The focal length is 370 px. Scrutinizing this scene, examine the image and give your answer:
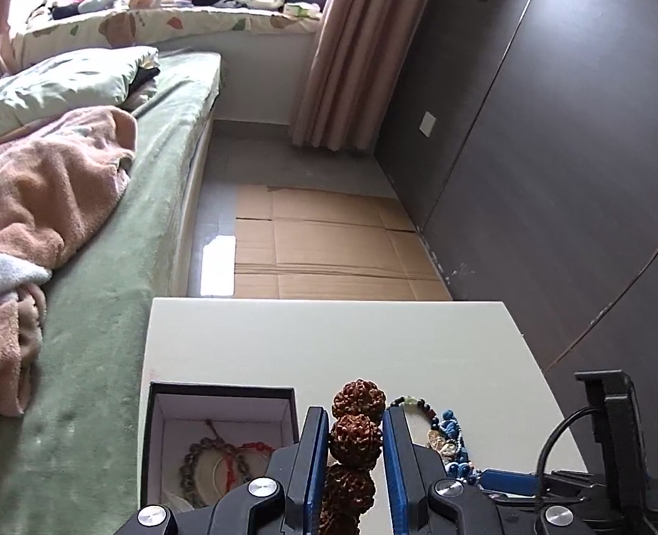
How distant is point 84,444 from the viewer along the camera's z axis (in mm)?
217

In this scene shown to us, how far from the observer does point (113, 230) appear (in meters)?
0.406

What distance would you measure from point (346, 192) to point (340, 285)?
22.29 inches

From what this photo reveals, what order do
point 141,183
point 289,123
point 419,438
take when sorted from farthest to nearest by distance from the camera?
point 289,123 → point 141,183 → point 419,438

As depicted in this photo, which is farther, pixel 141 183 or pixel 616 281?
pixel 616 281

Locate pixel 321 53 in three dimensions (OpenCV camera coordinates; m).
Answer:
(-0.045, -0.894, 1.325)

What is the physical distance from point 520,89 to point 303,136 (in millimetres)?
988

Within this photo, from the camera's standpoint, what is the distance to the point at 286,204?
1.332m

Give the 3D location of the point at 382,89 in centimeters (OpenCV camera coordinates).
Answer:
(22.9, -82.2, 152.1)

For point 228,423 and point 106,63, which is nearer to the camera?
point 228,423

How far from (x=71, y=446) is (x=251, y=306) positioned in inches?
8.75

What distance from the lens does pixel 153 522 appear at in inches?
2.24

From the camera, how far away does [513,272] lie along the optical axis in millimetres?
879

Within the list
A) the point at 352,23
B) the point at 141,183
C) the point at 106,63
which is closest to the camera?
the point at 141,183

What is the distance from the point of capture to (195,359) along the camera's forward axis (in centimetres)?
30.5

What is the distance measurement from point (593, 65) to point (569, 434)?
81.6 cm

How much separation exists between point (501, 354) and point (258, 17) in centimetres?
158.7

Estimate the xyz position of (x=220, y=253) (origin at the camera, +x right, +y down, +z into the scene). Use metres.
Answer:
(-0.324, -0.047, 1.062)

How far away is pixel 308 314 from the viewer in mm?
376

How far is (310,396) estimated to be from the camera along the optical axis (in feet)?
0.999

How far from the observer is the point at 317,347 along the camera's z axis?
346 mm

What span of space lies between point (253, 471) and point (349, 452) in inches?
6.91

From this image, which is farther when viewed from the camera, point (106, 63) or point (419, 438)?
point (106, 63)
